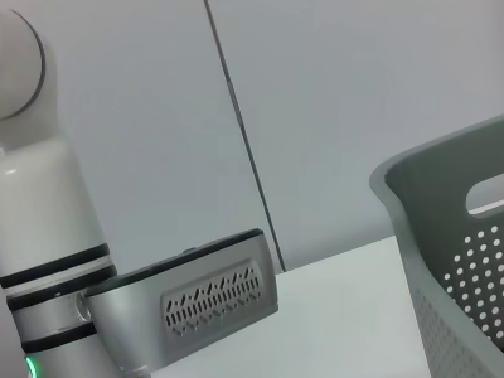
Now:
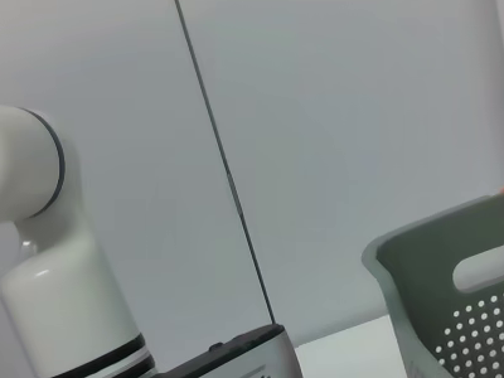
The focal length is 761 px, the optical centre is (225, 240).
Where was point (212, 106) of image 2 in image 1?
[214, 13]
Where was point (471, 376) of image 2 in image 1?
[480, 303]
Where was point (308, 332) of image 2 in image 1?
[310, 251]
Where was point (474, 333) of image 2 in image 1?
[485, 260]
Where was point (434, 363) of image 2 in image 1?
[441, 292]
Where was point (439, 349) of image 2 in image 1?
[447, 276]
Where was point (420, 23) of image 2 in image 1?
out of view
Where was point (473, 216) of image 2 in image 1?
[490, 136]
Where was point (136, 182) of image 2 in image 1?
[134, 94]
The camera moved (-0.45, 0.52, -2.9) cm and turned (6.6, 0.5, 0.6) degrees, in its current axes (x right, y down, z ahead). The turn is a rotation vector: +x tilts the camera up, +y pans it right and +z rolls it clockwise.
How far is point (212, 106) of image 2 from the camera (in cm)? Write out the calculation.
Same point in image 1: (214, 13)
Lens distortion: small
Without the rotation = (214, 13) rotated by (-6.6, -0.5, -0.6) degrees = (206, 106)
Shift in x = 206 - 212 = -6 px, too small to triangulate
Estimated depth ≈ 76.7 cm
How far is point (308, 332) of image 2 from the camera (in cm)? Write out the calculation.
Same point in image 1: (310, 251)
Lens distortion: small
Without the rotation = (310, 251) rotated by (-6.6, -0.5, -0.6) degrees = (305, 338)
Shift in y = 338 - 332 = 6 px, too small to triangulate
Estimated depth ≈ 85.8 cm
